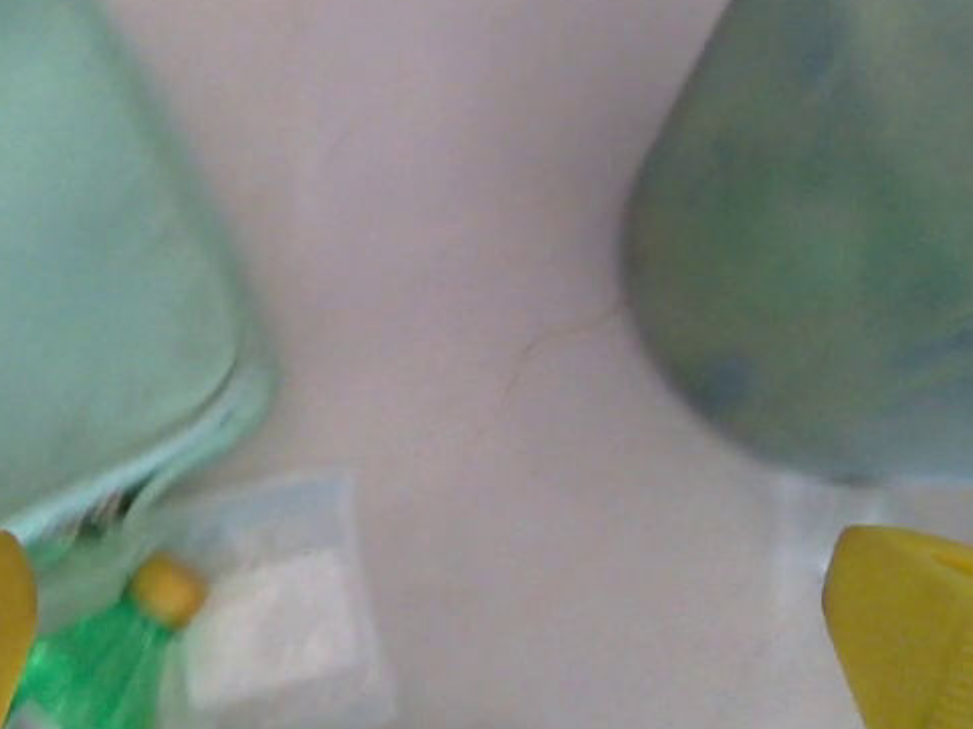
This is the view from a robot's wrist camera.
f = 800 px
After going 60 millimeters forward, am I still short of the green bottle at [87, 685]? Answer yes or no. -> Yes
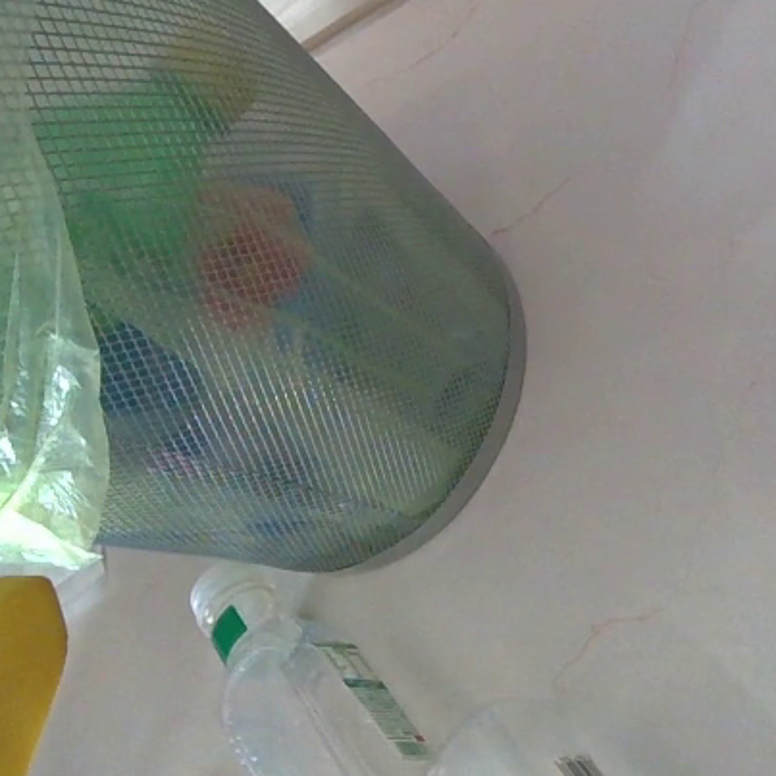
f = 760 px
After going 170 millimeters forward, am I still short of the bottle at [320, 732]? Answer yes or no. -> No
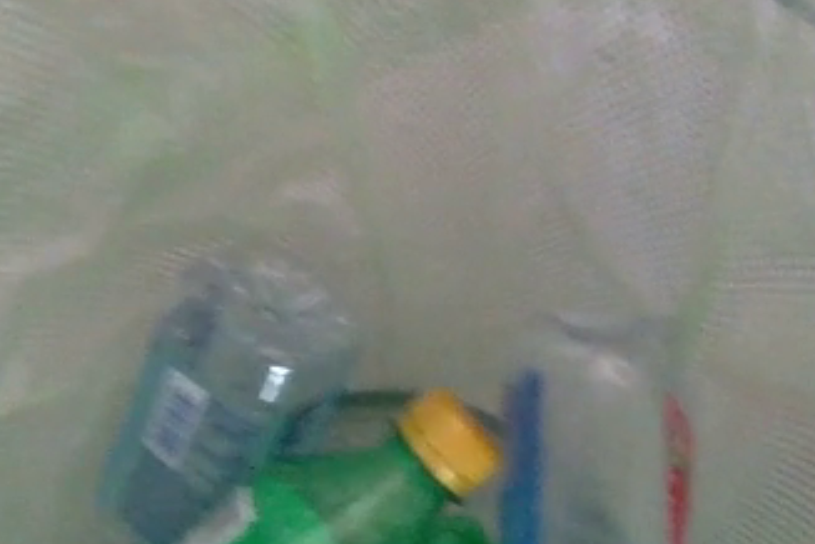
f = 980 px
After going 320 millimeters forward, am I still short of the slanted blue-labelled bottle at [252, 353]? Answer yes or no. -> No
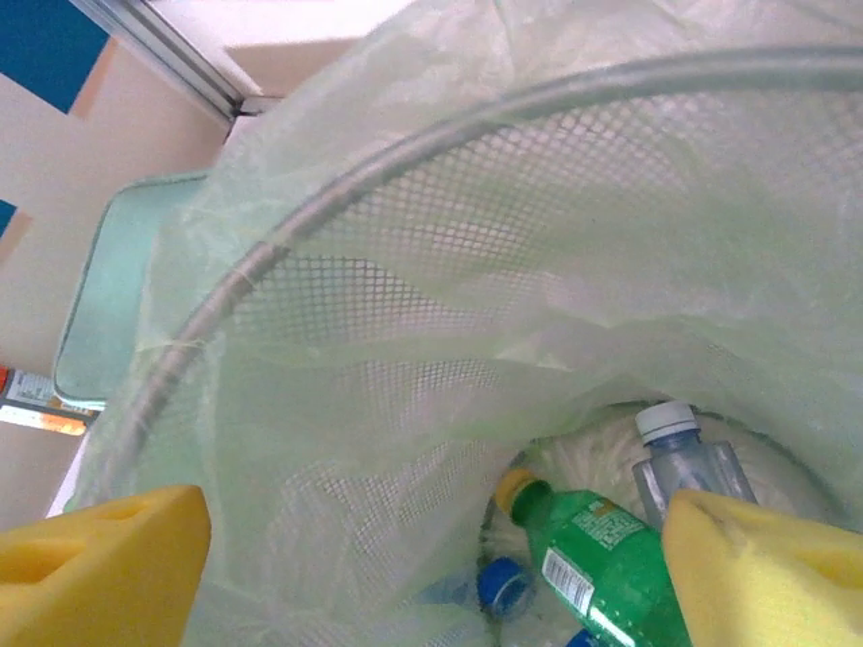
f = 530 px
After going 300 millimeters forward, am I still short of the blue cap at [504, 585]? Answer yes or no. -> No
